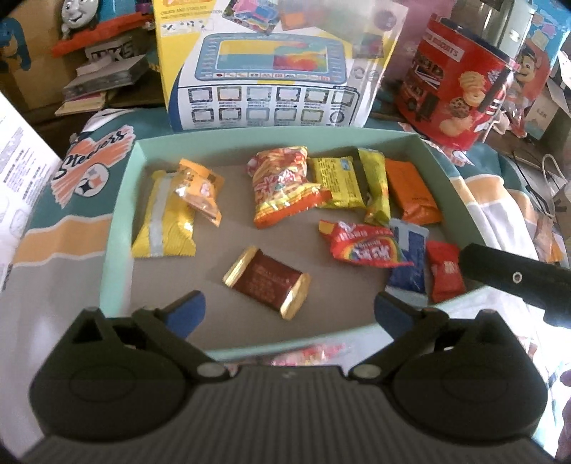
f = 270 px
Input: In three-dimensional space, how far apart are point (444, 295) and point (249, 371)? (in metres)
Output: 0.267 metres
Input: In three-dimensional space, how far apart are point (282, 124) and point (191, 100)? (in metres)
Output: 0.145 metres
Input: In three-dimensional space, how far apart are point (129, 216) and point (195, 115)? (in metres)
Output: 0.196 metres
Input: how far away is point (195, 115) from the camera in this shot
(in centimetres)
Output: 35.7 centimetres
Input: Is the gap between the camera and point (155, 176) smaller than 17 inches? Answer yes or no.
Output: Yes
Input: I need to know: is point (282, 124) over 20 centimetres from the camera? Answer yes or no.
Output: Yes
